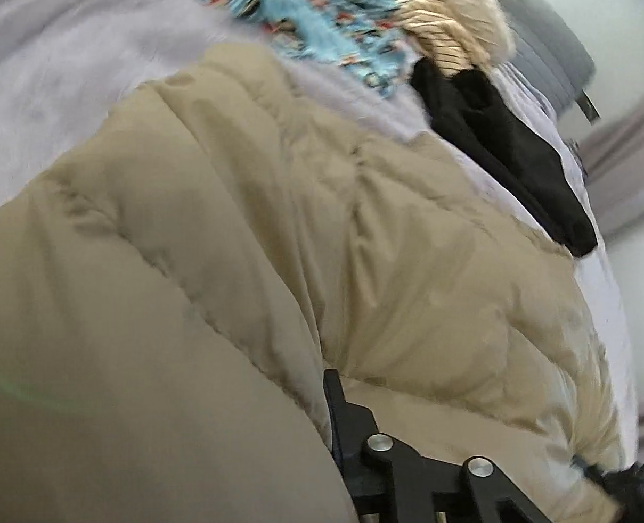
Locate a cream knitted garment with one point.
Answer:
(445, 23)

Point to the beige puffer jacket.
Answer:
(194,273)

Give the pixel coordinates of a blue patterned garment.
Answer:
(290, 1)

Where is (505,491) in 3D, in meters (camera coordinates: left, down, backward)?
(-0.045, 0.051, -0.054)

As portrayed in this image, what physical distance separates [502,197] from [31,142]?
1.634 feet

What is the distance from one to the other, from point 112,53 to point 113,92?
7.2 centimetres

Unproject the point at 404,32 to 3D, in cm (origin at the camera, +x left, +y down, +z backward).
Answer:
(-21.8, -58.2, -67.2)

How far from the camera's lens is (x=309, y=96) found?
0.890ft

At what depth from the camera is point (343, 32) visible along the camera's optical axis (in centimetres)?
38.1

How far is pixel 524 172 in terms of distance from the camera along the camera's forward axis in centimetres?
44.7

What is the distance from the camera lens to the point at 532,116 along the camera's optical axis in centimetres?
90.7

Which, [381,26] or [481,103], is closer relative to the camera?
[481,103]

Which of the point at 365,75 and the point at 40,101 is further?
the point at 365,75

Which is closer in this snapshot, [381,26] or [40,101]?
[40,101]

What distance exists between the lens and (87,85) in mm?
185

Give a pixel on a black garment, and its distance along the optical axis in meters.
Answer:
(498, 145), 0.423 meters

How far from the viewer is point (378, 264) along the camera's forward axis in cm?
15.9

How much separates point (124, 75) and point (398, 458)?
302 mm

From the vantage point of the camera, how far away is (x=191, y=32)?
0.255 meters

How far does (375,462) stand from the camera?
0.216ft

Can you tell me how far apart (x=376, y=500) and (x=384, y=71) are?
44.4 cm
